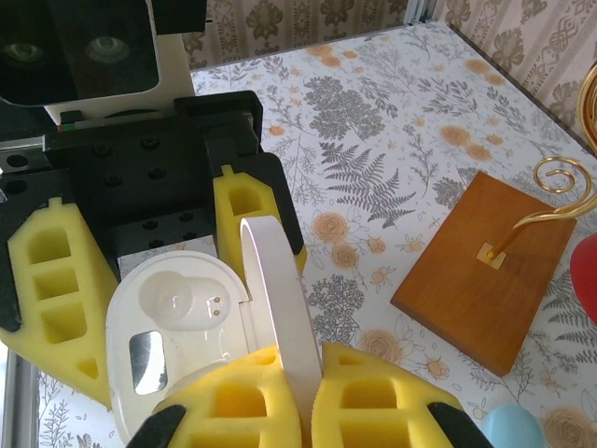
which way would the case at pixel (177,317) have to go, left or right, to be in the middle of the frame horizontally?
Right
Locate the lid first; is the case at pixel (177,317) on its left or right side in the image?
Left
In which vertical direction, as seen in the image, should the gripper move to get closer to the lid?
Up
